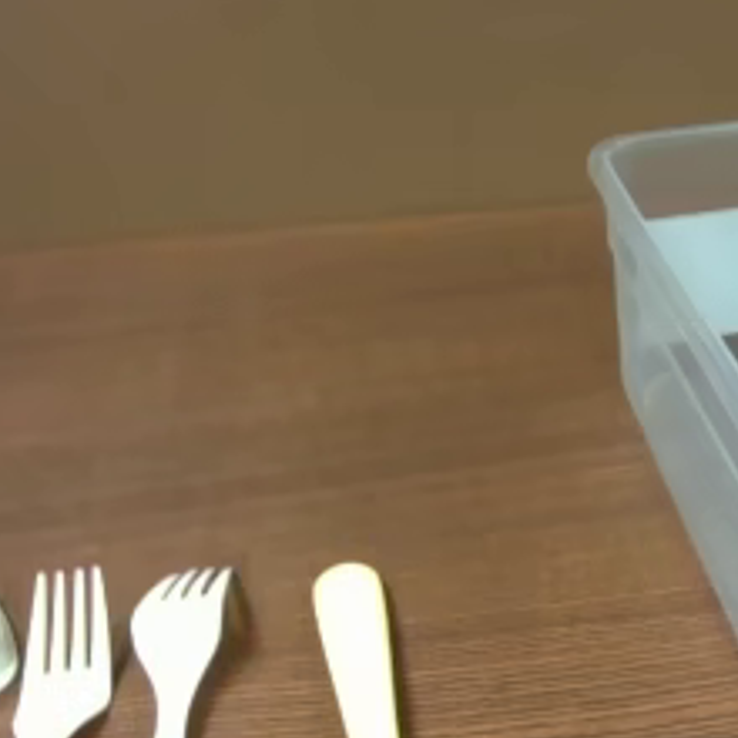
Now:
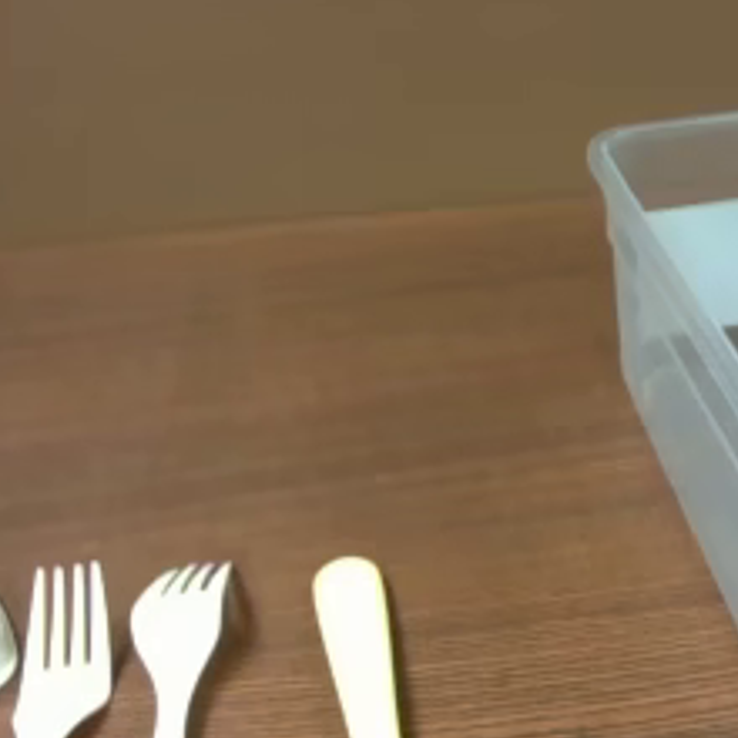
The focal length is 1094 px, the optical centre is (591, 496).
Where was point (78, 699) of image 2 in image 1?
[79, 703]
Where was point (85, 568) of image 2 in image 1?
[86, 573]
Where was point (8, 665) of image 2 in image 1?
[9, 669]
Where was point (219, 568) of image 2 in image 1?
[220, 573]
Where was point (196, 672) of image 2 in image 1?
[196, 677]
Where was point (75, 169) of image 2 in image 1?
[77, 173]
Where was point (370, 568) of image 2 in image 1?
[370, 574]
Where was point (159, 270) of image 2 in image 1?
[160, 274]
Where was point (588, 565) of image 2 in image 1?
[587, 572]
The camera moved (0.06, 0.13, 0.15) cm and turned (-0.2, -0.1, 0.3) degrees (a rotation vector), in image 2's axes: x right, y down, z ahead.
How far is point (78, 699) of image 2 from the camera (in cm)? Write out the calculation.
In image 1: (79, 703)
Lens distortion: small
With the camera's turn undone = (79, 703) rotated by (0.2, 0.1, -0.3) degrees = (83, 702)
Parallax in x = 83 - 78 = 5 px, too small to triangulate
Depth ≈ 32.1 cm
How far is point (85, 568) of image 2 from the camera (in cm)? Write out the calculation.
In image 1: (86, 573)
Lens distortion: small
With the camera's turn undone = (86, 573) rotated by (0.2, 0.1, -0.3) degrees = (89, 572)
Parallax in x = 89 - 85 = 4 px, too small to triangulate
Depth ≈ 37.0 cm
